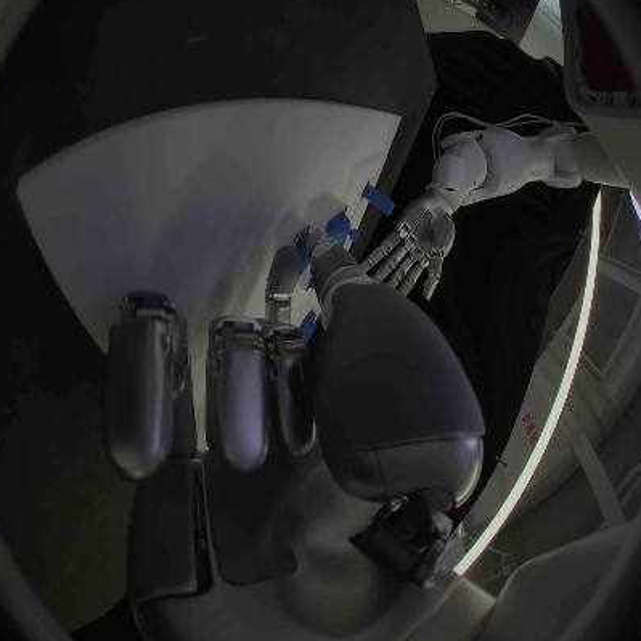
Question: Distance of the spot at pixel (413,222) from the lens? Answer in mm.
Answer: 375 millimeters.

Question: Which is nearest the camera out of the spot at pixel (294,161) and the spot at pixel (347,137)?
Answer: The spot at pixel (294,161).

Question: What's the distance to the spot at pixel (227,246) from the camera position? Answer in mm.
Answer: 104 millimeters.

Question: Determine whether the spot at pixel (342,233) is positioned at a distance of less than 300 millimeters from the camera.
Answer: Yes.

